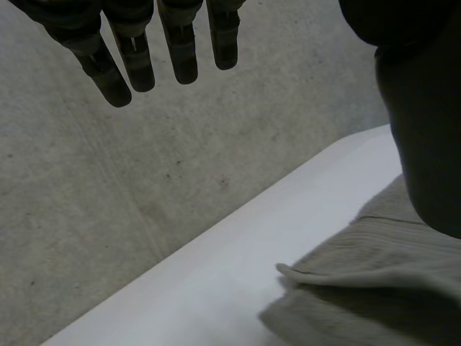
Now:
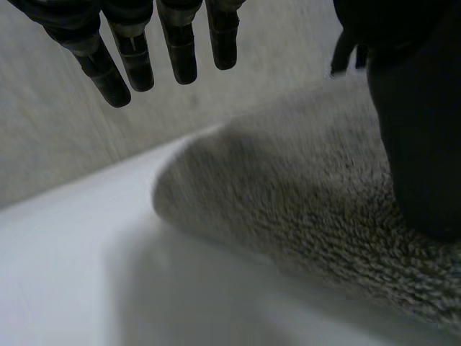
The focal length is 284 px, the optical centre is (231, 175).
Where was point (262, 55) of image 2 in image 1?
[279, 128]
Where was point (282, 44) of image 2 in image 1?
[294, 114]
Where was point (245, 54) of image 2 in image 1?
[263, 131]
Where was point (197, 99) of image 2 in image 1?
[226, 183]
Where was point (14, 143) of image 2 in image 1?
[65, 262]
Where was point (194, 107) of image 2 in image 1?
[225, 190]
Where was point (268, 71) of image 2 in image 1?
[287, 141]
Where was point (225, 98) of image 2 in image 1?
[252, 175]
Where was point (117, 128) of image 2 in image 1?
[156, 227]
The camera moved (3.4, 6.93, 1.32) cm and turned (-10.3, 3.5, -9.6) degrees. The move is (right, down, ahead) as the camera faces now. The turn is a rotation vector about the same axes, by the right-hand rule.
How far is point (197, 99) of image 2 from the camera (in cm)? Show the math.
Same point in image 1: (226, 183)
Lens distortion: small
With the camera's turn undone = (226, 183) rotated by (10.3, -3.5, 9.6) degrees = (212, 129)
Parallax in y = 129 - 99 = 30 px
Pixels from centre = 129 - 175 = -46 px
Depth = (focal length * move down - pixels from centre * move ahead) / parallax = (284 * 6.93 - (-46) * 1.32) / 30 = (1968.12 - (-60.72)) / 30 = 2028.84 / 30 = 67.6 cm
